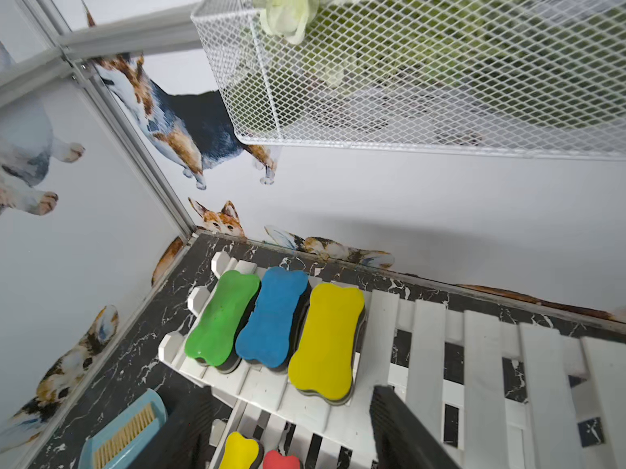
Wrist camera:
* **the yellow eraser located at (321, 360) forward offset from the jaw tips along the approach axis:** 5.9 centimeters
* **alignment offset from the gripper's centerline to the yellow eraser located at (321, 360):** Right by 1.7 centimeters; down by 4.7 centimeters
